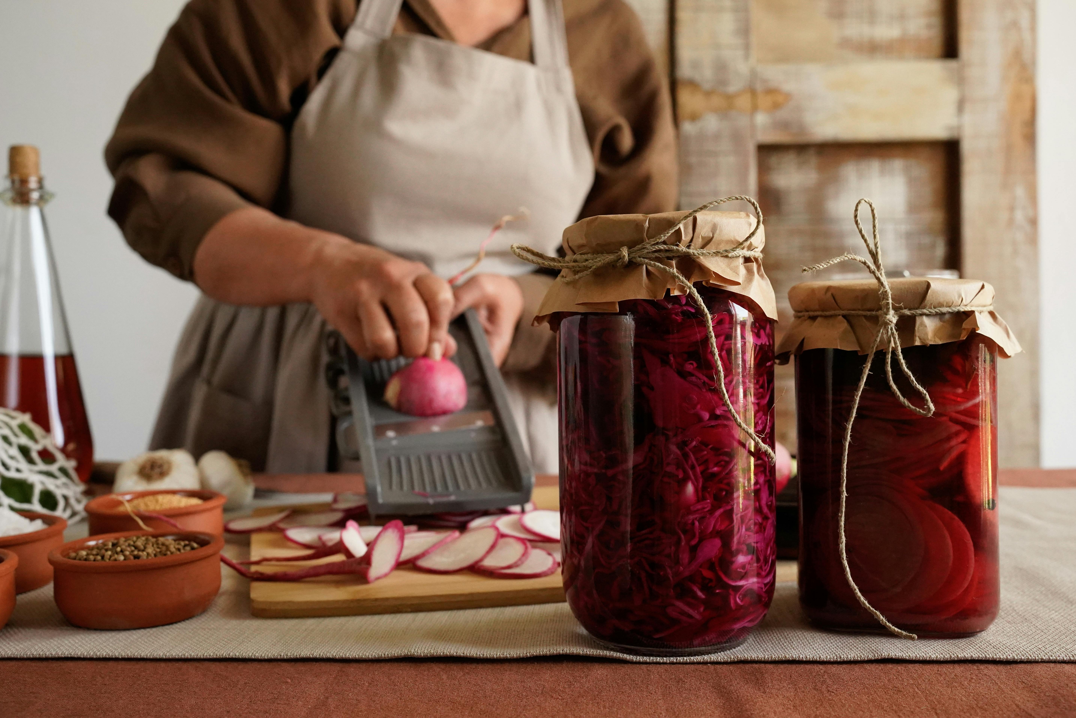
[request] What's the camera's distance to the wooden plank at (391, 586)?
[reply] around 69.5 centimetres
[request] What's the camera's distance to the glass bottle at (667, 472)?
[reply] around 56.0 centimetres
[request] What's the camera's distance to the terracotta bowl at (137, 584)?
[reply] around 63.0 centimetres
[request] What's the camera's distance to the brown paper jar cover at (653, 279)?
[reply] around 55.1 centimetres
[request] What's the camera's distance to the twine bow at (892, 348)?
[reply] around 56.5 centimetres
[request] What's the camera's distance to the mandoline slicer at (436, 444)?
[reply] around 92.2 centimetres
